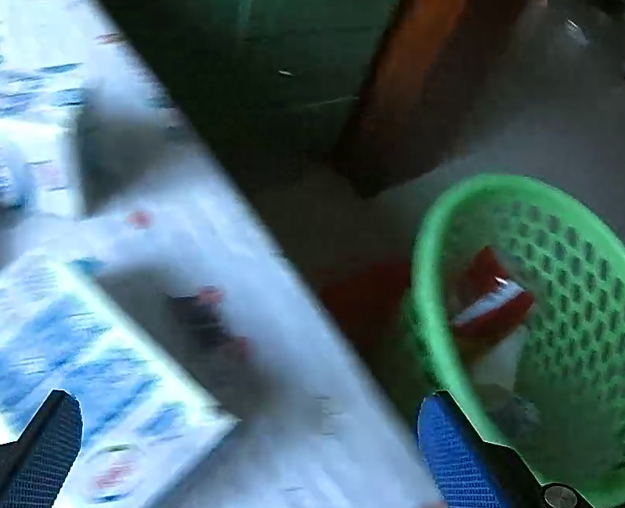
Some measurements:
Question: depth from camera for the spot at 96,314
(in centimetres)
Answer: 16.7 centimetres

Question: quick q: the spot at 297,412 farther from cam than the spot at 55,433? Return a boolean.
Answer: true

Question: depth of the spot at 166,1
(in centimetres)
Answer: 65.4 centimetres

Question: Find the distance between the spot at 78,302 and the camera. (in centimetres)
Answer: 16.8 centimetres

